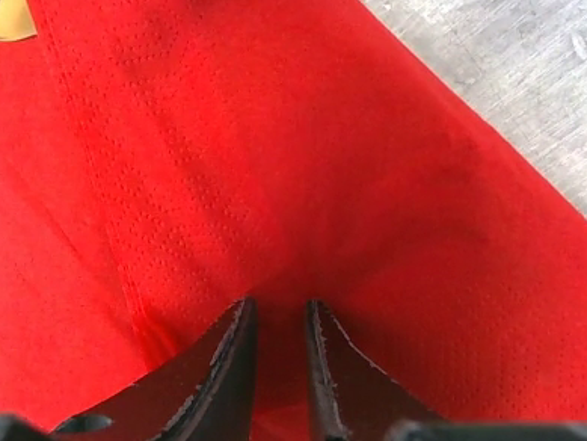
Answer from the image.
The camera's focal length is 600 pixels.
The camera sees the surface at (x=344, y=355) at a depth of 10.4 cm.
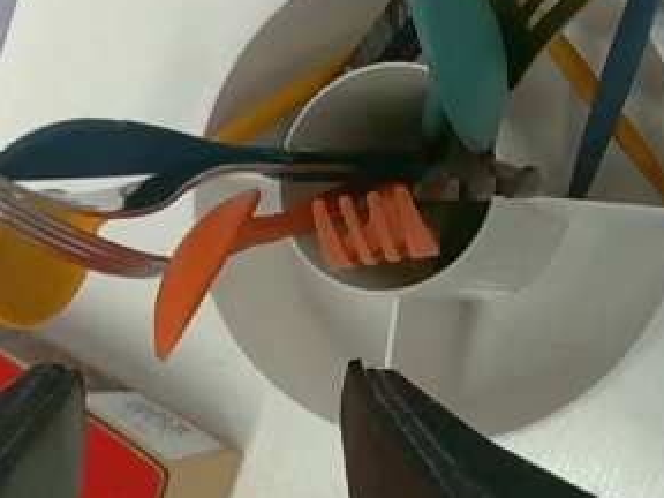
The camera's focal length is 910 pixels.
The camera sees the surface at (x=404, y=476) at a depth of 10.7 cm.
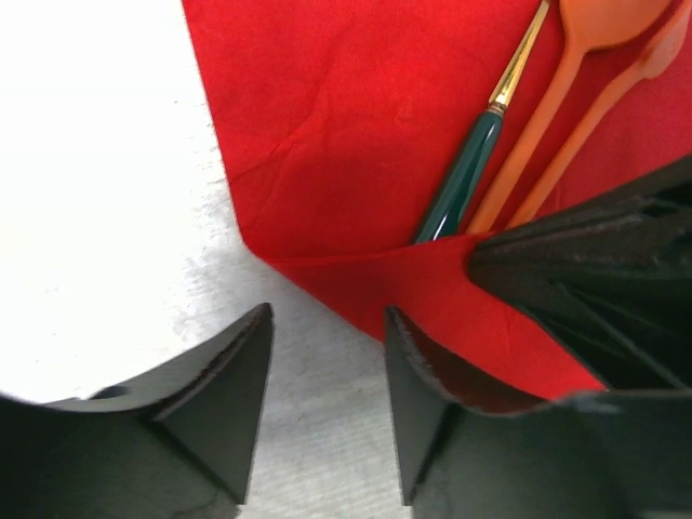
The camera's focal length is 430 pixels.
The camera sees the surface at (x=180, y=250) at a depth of 15.1 cm.
